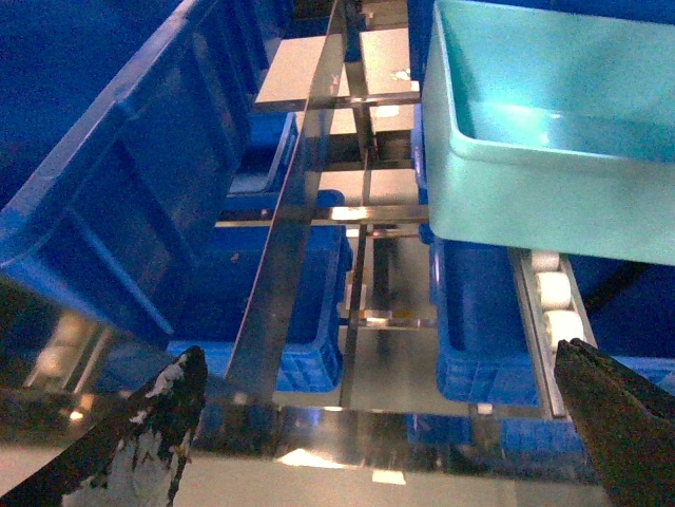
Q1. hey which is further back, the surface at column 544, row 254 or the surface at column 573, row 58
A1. the surface at column 573, row 58

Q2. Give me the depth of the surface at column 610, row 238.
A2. 33.7 cm

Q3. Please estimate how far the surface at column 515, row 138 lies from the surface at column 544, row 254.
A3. 17.0 cm

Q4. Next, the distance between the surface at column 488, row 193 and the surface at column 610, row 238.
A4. 11.3 cm

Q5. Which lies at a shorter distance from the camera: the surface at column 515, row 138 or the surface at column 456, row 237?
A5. the surface at column 456, row 237

